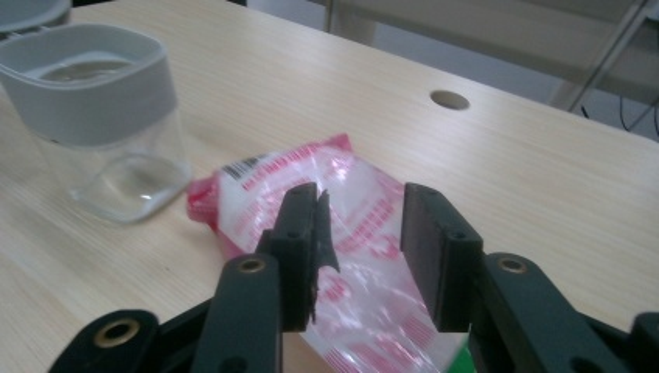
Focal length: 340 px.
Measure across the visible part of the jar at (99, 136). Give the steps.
Actual size ~ 12.6 cm
Endpoints: (73, 26), (120, 220)
Size in the image = sqrt((120 - 73)**2 + (220 - 26)**2) = 200 px
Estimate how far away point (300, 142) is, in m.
0.325
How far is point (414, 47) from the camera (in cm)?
211.1
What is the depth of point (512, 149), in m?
0.358
